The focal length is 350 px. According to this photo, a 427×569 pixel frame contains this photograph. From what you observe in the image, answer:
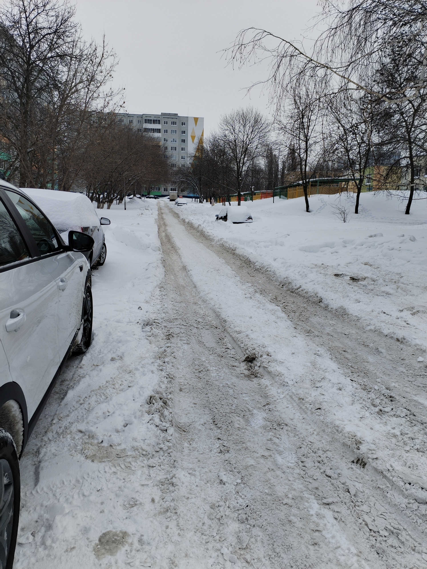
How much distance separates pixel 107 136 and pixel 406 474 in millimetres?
19330

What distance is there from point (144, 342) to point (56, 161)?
13.8 metres

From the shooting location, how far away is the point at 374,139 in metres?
9.34

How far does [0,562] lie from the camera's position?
4.43ft

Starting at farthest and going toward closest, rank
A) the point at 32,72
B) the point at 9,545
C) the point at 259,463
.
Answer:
the point at 32,72 > the point at 259,463 > the point at 9,545

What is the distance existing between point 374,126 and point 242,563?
887cm

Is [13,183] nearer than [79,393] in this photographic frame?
No

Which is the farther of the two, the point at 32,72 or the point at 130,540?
the point at 32,72

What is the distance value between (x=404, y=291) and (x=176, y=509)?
5.57 meters

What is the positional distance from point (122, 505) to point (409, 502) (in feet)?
5.50

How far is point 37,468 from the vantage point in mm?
2229

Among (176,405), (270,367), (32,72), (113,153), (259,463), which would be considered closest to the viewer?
(259,463)

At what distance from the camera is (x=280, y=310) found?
547 centimetres

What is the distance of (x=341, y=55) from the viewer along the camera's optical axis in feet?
18.8

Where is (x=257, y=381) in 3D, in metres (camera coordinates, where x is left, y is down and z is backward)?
(-0.43, 0.95, -3.39)

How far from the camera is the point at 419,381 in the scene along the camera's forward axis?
132 inches

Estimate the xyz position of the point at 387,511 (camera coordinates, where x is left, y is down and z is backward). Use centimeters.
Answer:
(-100, 130, -199)

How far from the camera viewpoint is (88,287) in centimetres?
417

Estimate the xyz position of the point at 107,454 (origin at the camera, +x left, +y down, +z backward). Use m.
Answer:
(0.73, 1.17, -2.38)

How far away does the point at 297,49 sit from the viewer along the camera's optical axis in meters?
5.45

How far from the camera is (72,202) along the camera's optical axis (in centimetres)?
670

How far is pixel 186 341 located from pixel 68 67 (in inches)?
587

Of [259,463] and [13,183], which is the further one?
[13,183]
